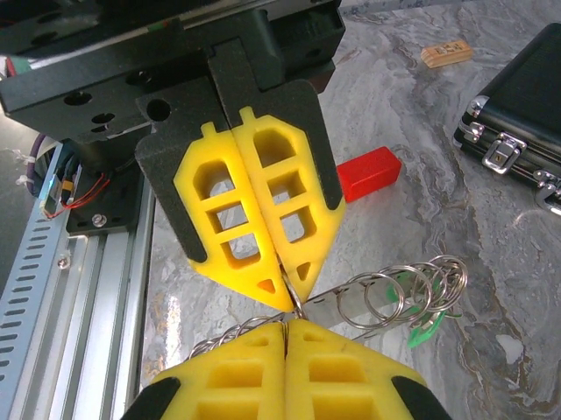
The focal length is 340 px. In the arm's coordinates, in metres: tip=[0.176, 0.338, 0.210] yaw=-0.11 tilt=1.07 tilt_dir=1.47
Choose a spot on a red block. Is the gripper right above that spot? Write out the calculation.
Red block: pixel (372, 171)
Spot straight below the gripper: (292, 414)
Gap right in the image ≈ 0.085 m
Gap up in the image ≈ 0.200 m
Image right, in the arm's axes = (cos(yaw), sin(yaw)) = (cos(-0.11), sin(-0.11)) = (0.994, -0.110)
Image up, in the arm's axes = (-sin(yaw), cos(yaw)) = (0.110, 0.994)
Move = gap right × image right + gap up × image up = 0.085 × (0.994, -0.110) + 0.200 × (0.110, 0.994) = (0.106, 0.189) m
Target = tip + move = (0.176, 0.338) + (0.106, 0.189) = (0.282, 0.527) m
Length of the move = √(0.106² + 0.189²) = 0.217 m
Lined up (within 0.02 m)? 0.217 ≥ 0.02, so no
